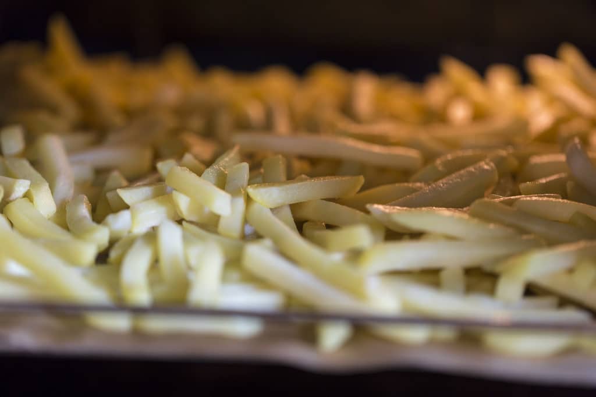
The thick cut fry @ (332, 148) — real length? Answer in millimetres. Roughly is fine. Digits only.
82
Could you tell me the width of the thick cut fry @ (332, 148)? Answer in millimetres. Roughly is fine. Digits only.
9
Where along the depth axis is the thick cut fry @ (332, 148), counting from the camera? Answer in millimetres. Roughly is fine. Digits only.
366
